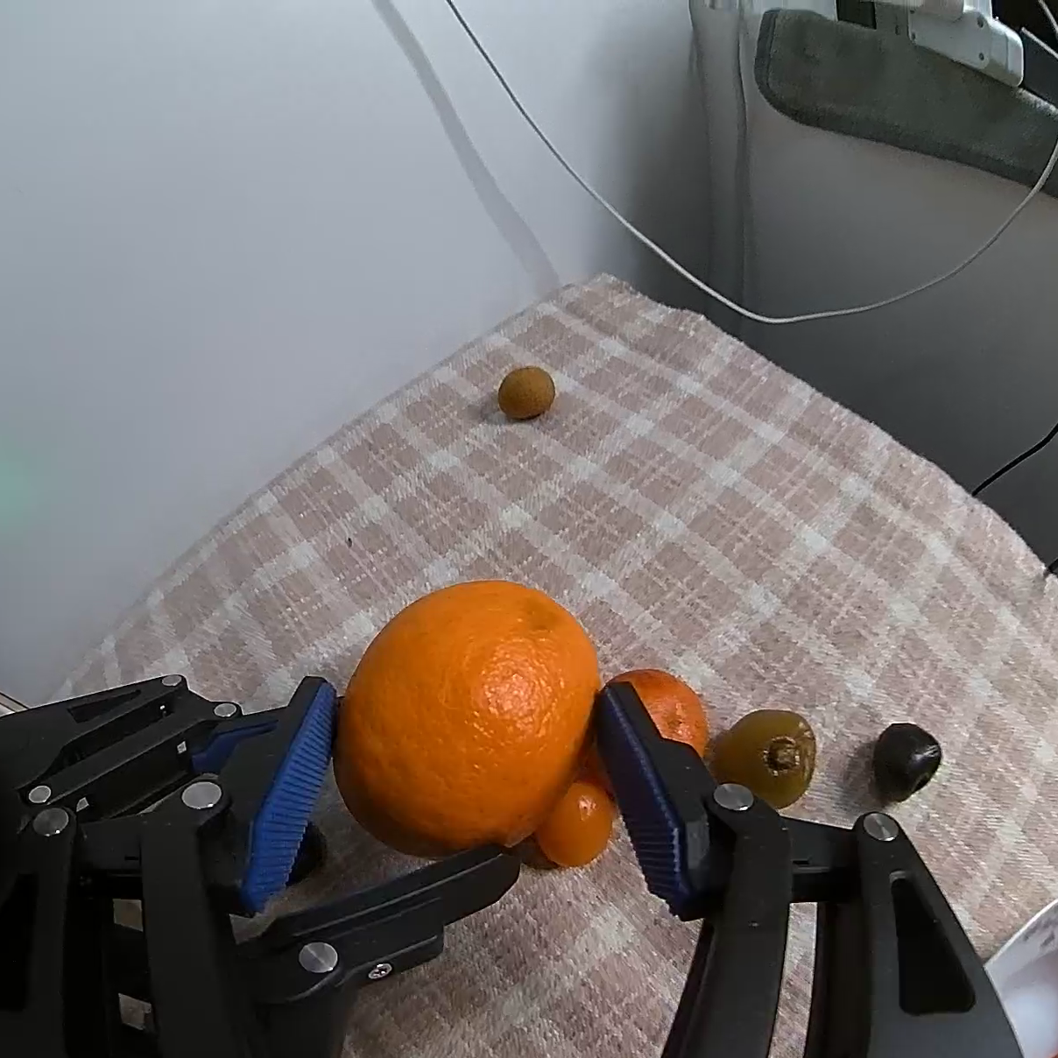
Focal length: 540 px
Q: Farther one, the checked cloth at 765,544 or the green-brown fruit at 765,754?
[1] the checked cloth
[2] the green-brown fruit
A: 1
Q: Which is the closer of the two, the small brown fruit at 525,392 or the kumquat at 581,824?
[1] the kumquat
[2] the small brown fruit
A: 1
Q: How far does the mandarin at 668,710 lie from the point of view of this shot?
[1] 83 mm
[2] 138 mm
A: 2
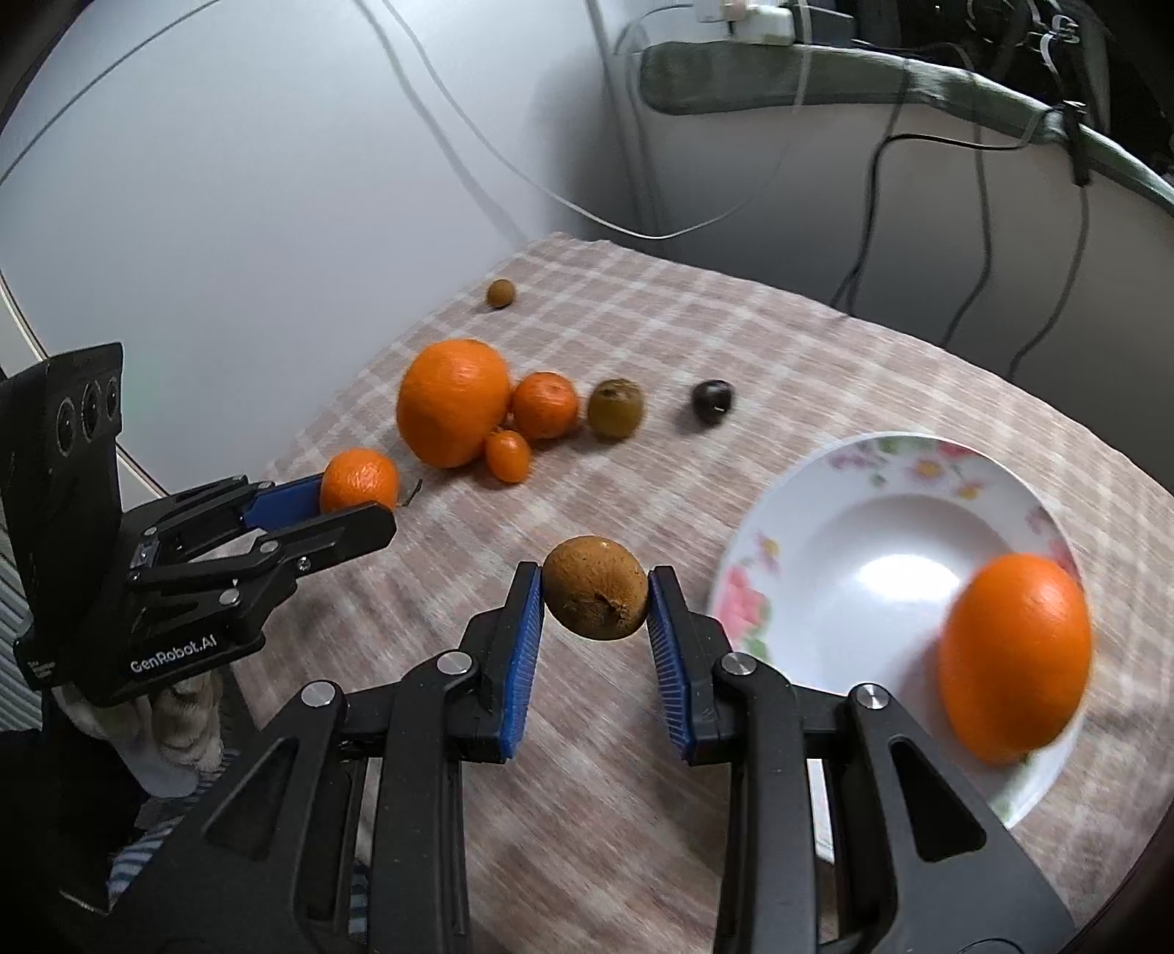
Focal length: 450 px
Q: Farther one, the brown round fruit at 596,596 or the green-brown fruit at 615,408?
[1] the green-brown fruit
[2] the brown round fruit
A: 1
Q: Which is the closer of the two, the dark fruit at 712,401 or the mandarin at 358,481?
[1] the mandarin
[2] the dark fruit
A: 1
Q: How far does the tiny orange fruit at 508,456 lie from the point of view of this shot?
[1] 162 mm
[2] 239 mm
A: 2
